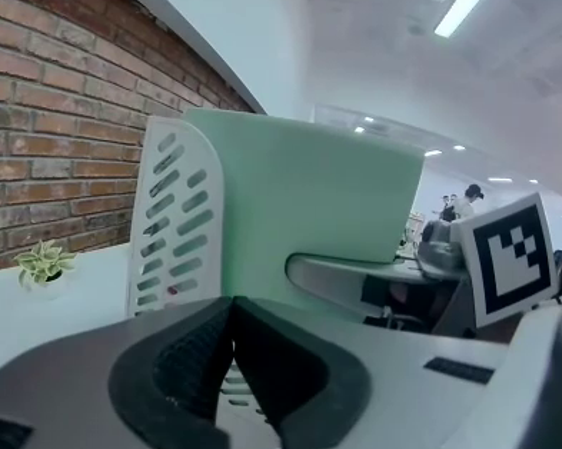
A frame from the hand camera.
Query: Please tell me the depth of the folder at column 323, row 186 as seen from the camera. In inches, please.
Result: 6.6in
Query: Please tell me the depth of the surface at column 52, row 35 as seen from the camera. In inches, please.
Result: 7.3in
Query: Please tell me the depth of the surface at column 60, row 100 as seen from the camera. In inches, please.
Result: 11.3in
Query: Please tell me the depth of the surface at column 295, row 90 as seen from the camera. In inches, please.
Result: 91.2in
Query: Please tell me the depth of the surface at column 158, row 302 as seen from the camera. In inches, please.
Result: 8.5in
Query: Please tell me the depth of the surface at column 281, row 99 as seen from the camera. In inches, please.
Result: 70.8in
